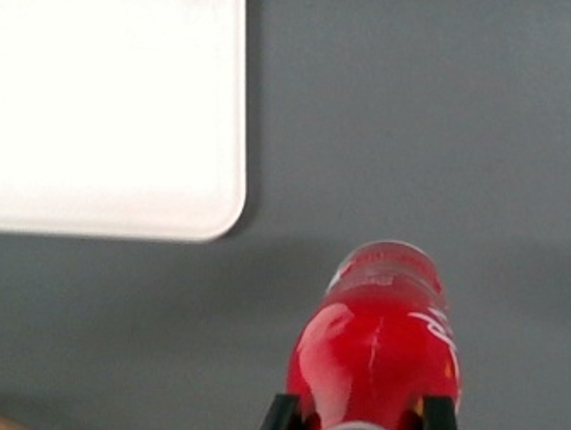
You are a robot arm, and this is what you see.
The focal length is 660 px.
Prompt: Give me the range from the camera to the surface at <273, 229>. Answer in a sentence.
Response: The estimated depth of the surface at <273, 229> from the camera is 18.3in.

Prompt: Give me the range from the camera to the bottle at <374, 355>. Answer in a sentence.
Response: The estimated depth of the bottle at <374, 355> from the camera is 6.5in.

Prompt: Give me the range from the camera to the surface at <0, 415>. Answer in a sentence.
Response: The estimated depth of the surface at <0, 415> from the camera is 21.0in.

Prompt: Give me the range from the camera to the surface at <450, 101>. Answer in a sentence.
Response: The estimated depth of the surface at <450, 101> from the camera is 16.7in.

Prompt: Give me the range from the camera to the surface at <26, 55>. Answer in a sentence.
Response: The estimated depth of the surface at <26, 55> from the camera is 18.3in.

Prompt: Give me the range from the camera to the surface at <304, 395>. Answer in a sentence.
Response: The estimated depth of the surface at <304, 395> from the camera is 6.3in.

